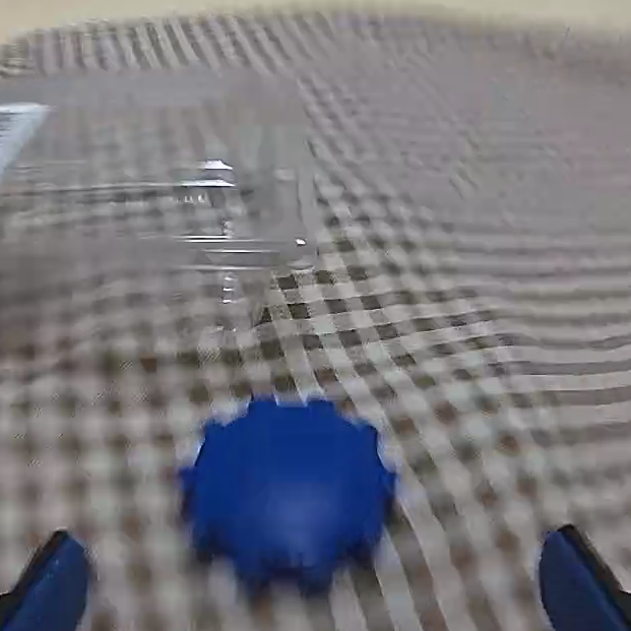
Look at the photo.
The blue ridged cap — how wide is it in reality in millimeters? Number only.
51

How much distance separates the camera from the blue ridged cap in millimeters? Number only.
144

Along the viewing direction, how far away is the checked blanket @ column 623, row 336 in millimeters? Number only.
213

